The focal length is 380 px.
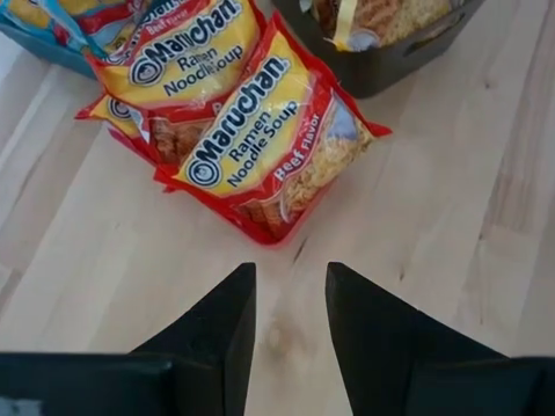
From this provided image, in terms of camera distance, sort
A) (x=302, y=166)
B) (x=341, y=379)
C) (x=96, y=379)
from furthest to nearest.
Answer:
(x=341, y=379)
(x=302, y=166)
(x=96, y=379)

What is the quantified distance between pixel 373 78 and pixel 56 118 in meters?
0.326

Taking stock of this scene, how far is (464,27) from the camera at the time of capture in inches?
13.55

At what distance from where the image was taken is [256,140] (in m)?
0.247

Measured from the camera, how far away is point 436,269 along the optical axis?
32.4 centimetres

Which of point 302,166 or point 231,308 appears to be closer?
point 231,308

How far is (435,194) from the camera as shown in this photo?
1.119 ft

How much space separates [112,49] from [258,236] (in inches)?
8.42

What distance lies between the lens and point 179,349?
0.191 feet

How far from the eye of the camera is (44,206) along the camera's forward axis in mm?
362

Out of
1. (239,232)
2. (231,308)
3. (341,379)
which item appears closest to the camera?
(231,308)

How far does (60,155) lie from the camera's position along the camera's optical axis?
0.375 metres

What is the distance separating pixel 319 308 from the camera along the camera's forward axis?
321 millimetres

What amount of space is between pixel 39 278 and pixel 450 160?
15.71 inches

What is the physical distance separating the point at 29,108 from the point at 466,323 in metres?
0.478

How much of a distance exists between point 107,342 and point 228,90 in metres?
0.243

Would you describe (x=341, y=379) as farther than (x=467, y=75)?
No

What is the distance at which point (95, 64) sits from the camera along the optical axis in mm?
225

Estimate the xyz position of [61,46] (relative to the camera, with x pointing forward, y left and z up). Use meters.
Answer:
(0.337, 0.202, 0.151)

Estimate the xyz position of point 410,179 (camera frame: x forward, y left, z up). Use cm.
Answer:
(34.6, -11.9, 2.6)

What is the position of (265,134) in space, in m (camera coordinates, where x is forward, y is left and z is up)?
(0.248, 0.008, 0.048)

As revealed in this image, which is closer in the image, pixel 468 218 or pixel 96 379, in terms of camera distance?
pixel 96 379

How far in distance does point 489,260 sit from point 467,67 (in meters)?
0.184
